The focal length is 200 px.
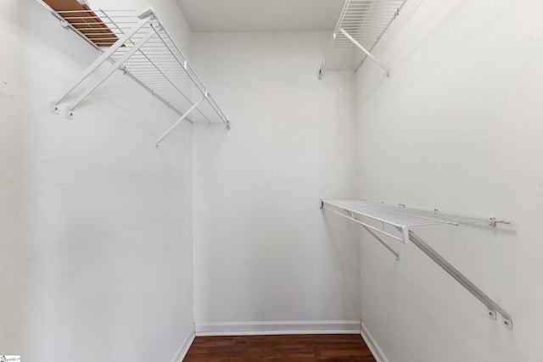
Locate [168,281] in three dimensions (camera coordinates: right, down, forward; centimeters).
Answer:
(-72, 70, 142)

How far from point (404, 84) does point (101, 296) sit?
1.85 m

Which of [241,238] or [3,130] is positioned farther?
[241,238]

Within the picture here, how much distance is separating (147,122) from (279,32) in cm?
147

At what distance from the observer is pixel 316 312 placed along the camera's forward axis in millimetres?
1840

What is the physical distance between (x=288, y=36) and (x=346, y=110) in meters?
0.87

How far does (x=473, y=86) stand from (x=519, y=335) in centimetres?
85

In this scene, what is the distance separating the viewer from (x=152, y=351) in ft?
3.98

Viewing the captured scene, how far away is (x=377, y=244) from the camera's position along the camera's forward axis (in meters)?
1.52

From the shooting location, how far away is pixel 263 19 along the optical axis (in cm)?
175

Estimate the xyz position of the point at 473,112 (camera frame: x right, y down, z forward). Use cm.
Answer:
(76, -26, 77)

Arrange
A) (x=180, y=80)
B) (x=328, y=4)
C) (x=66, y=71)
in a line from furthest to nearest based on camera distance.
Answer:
(x=328, y=4), (x=180, y=80), (x=66, y=71)

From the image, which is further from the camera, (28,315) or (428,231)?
(428,231)

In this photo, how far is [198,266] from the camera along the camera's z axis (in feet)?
6.13

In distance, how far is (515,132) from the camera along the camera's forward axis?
0.64 metres

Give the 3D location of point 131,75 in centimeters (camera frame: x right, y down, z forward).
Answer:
(-72, -54, 105)

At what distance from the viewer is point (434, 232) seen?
3.17 feet

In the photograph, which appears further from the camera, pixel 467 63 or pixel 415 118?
pixel 415 118

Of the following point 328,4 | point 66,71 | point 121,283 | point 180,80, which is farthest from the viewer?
point 328,4

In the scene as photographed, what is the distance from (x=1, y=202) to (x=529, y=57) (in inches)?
60.7

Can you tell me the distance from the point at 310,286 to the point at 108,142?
5.99ft

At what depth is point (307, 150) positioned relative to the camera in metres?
1.88

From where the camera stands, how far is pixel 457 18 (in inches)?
32.4
